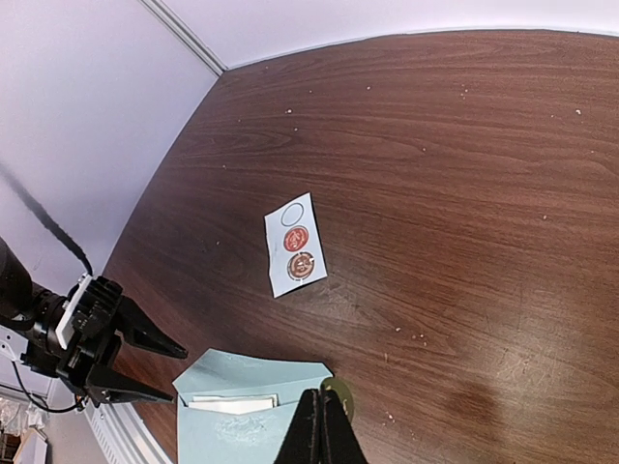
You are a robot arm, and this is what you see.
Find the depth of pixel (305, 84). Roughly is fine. Around 0.52 m.
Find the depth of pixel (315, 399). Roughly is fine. Around 0.08 m.
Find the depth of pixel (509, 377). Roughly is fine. Around 0.20 m.
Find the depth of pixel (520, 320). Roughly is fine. Around 0.21 m.
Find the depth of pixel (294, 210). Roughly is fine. Around 0.39 m.
